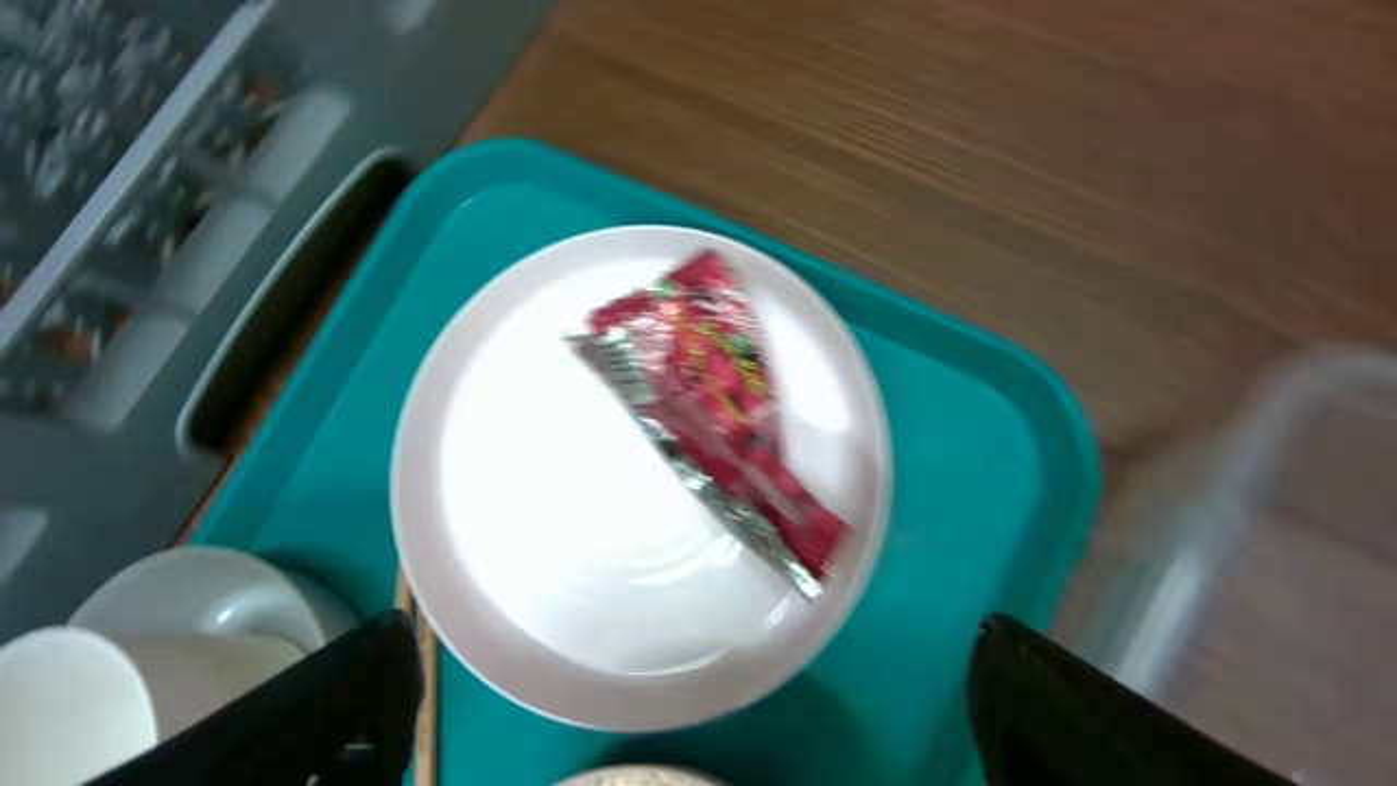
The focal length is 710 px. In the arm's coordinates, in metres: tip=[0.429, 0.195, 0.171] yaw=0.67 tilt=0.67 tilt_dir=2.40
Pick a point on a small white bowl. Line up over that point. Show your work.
Small white bowl: at (201, 588)
Where the gripper would land: (750, 592)
Offset right in the image ≈ -0.195 m
Offset up in the image ≈ -0.001 m
Image right, in the arm's axes = (cos(yaw), sin(yaw)) = (cos(0.67), sin(0.67)) = (0.784, 0.621)
Image up, in the arm's axes = (-sin(yaw), cos(yaw)) = (-0.621, 0.784)
Move = offset right * image right + offset up * image up = -0.195 * (0.784, 0.621) + (-0.001) * (-0.621, 0.784) = (-0.152, -0.122) m
New position = tip + move = (0.429, 0.195) + (-0.152, -0.122) = (0.277, 0.073) m
Length of the move = sqrt((-0.152)^2 + (-0.122)^2) = 0.195 m
Lined up before moving (within 0.02 m)? 0.195 >= 0.02, so no
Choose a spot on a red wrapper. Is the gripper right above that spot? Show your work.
Red wrapper: at (671, 346)
Where the gripper would land: (750, 592)
Offset right in the image ≈ -0.029 m
Offset up in the image ≈ 0.091 m
Image right, in the arm's axes = (cos(yaw), sin(yaw)) = (cos(0.67), sin(0.67)) = (0.784, 0.621)
Image up, in the arm's axes = (-sin(yaw), cos(yaw)) = (-0.621, 0.784)
Move = offset right * image right + offset up * image up = -0.029 * (0.784, 0.621) + 0.091 * (-0.621, 0.784) = (-0.079, 0.053) m
New position = tip + move = (0.429, 0.195) + (-0.079, 0.053) = (0.350, 0.248) m
Length of the move = sqrt((-0.079)^2 + 0.053^2) = 0.095 m
Lined up (within 0.02 m)? 0.095 >= 0.02, so no
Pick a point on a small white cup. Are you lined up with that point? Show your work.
Small white cup: at (103, 695)
Where the gripper would land: (750, 592)
Offset right in the image ≈ -0.182 m
Offset up in the image ≈ -0.028 m
Image right, in the arm's axes = (cos(yaw), sin(yaw)) = (cos(0.67), sin(0.67)) = (0.784, 0.621)
Image up, in the arm's axes = (-sin(yaw), cos(yaw)) = (-0.621, 0.784)
Move = offset right * image right + offset up * image up = -0.182 * (0.784, 0.621) + (-0.028) * (-0.621, 0.784) = (-0.125, -0.135) m
New position = tip + move = (0.429, 0.195) + (-0.125, -0.135) = (0.304, 0.060) m
Length of the move = sqrt((-0.125)^2 + (-0.135)^2) = 0.184 m
Lined up (within 0.02 m)? 0.184 >= 0.02, so no
